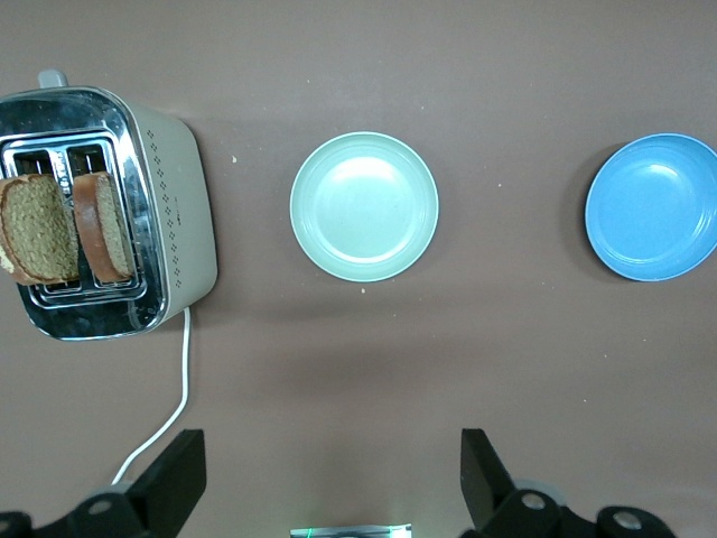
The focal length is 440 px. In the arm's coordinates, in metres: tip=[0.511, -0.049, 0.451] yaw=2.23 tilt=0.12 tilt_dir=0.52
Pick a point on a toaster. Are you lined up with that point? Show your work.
Toaster: at (65, 131)
Where the gripper would land: (360, 250)
Error right in the picture ≈ -0.273 m
Error up in the picture ≈ 0.149 m
Picture right, in the arm's axes = (cos(yaw), sin(yaw)) = (cos(2.23), sin(2.23)) = (-0.612, 0.790)
Picture up, in the arm's axes = (-sin(yaw), cos(yaw)) = (-0.790, -0.612)
Move = error right · picture right + error up · picture up = -0.273 · (-0.612, 0.790) + 0.149 · (-0.790, -0.612) = (0.049, -0.307) m
Goal = tip + move = (0.511, -0.049) + (0.049, -0.307) = (0.560, -0.356) m
Length of the move = √(0.049² + (-0.307)²) = 0.311 m
Lined up (within 0.02 m)? 0.311 ≥ 0.02, so no
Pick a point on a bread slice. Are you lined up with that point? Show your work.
Bread slice: at (38, 235)
Where the gripper would land: (360, 250)
Error right in the picture ≈ -0.304 m
Error up in the picture ≈ 0.052 m
Picture right, in the arm's axes = (cos(yaw), sin(yaw)) = (cos(2.23), sin(2.23)) = (-0.612, 0.790)
Picture up, in the arm's axes = (-sin(yaw), cos(yaw)) = (-0.790, -0.612)
Move = error right · picture right + error up · picture up = -0.304 · (-0.612, 0.790) + 0.052 · (-0.790, -0.612) = (0.145, -0.272) m
Goal = tip + move = (0.511, -0.049) + (0.145, -0.272) = (0.656, -0.321) m
Length of the move = √(0.145² + (-0.272)²) = 0.308 m
Lined up (within 0.02 m)? 0.308 ≥ 0.02, so no
